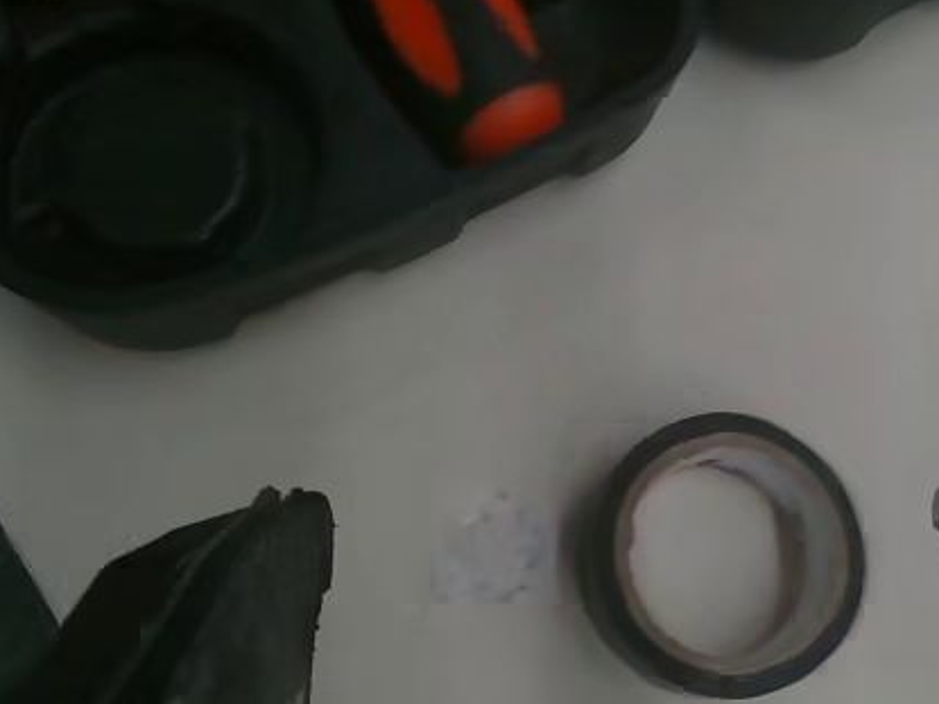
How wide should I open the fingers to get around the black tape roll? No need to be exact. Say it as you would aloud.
Five centimetres.

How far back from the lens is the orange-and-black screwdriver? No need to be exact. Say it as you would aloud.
Sixteen centimetres.

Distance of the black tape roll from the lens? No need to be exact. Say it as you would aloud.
Seventeen centimetres.

